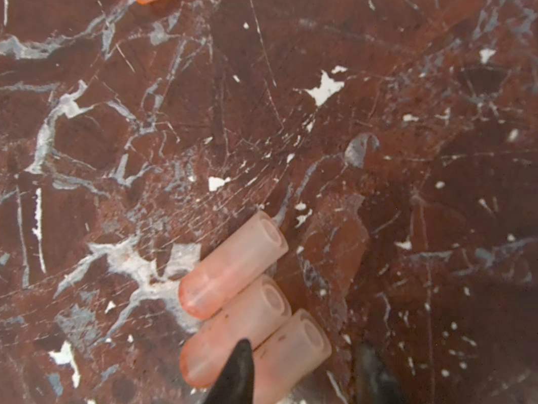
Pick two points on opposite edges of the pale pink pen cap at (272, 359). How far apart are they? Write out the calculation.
Actual size: about 1.5 cm
Opposite edges: (260, 346), (296, 384)
Apparent size = sqrt((296 - 260)^2 + (384 - 346)^2) = 52 px
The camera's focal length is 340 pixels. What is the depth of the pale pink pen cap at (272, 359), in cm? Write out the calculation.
Depth = focal length * actual size / apparent size = 340 * 1.5 / 52 = 9.8 cm
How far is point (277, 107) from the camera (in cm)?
12.2
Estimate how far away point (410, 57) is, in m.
0.113
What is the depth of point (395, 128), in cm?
11.3
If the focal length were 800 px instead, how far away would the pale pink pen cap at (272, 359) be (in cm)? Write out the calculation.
Depth = focal length * actual size / apparent size = 800 * 1.5 / 52 = 23.1 cm
